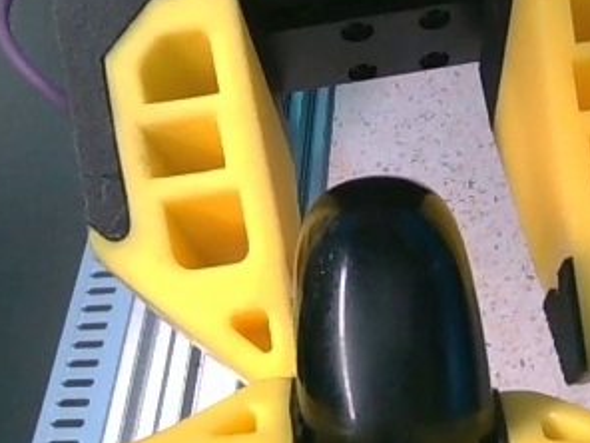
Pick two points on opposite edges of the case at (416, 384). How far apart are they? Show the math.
Physical span ≈ 1.9 cm
Opposite edges: (297, 396), (489, 378)
Span in pixels = √((489 - 297)² + (396 - 378)²) = 193 px
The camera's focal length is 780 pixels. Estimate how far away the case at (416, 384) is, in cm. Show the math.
Depth = focal length × physical span / span in pixels = 780 × 1.9 / 193 = 7.7 cm
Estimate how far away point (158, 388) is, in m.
0.417
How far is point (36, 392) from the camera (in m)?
0.430
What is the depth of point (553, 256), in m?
0.113
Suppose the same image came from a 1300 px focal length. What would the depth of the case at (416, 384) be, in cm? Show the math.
Depth = focal length × physical span / span in pixels = 1300 × 1.9 / 193 = 12.8 cm
